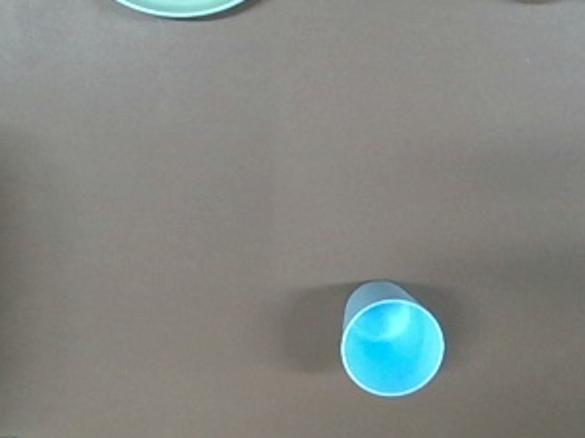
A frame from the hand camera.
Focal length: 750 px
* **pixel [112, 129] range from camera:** 60.9 centimeters
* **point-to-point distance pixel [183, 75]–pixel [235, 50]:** 4.7 centimeters
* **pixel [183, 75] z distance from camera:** 60.1 centimeters
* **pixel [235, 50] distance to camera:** 59.7 centimeters
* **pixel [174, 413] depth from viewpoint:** 66.0 centimeters
